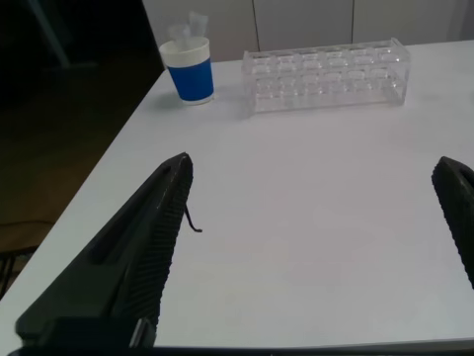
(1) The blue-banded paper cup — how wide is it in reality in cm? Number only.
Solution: 6.3
